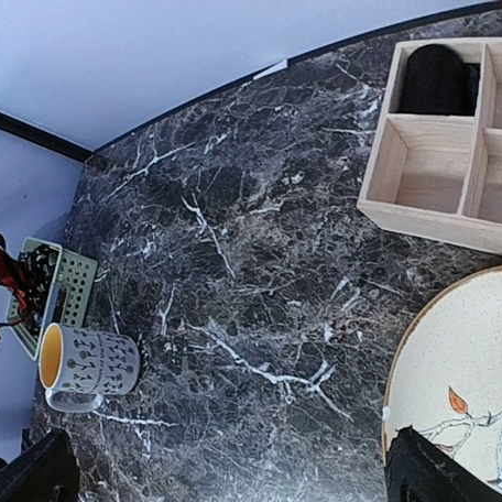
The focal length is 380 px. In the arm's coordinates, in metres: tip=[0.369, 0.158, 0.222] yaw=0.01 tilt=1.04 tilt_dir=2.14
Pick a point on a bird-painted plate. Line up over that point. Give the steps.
Bird-painted plate: at (491, 379)
Spot straight below the gripper: (422, 412)
Offset right in the picture ~ 0.052 m
Offset up in the picture ~ 0.015 m
Picture right, in the arm's axes = (cos(yaw), sin(yaw)) = (cos(0.01), sin(0.01)) = (1.000, 0.010)
Picture up, in the arm's axes = (-sin(yaw), cos(yaw)) = (-0.010, 1.000)
Move = offset right * picture right + offset up * picture up = 0.052 * (1.000, 0.010) + 0.015 * (-0.010, 1.000) = (0.052, 0.016) m
Target = tip + move = (0.369, 0.158) + (0.052, 0.016) = (0.421, 0.174) m
Length of the move = sqrt(0.052**2 + 0.016**2) = 0.054 m
Already lined up (within 0.02 m)? 0.054 >= 0.02, so no
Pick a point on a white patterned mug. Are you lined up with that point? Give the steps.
White patterned mug: at (80, 360)
Spot straight below the gripper: (422, 412)
Offset right in the picture ~ -0.358 m
Offset up in the picture ~ 0.062 m
Picture right, in the arm's axes = (cos(yaw), sin(yaw)) = (cos(0.01), sin(0.01)) = (1.000, 0.010)
Picture up, in the arm's axes = (-sin(yaw), cos(yaw)) = (-0.010, 1.000)
Move = offset right * picture right + offset up * picture up = -0.358 * (1.000, 0.010) + 0.062 * (-0.010, 1.000) = (-0.359, 0.058) m
Target = tip + move = (0.369, 0.158) + (-0.359, 0.058) = (0.010, 0.216) m
Length of the move = sqrt((-0.359)**2 + 0.058**2) = 0.364 m
Lined up (within 0.02 m)? 0.364 >= 0.02, so no
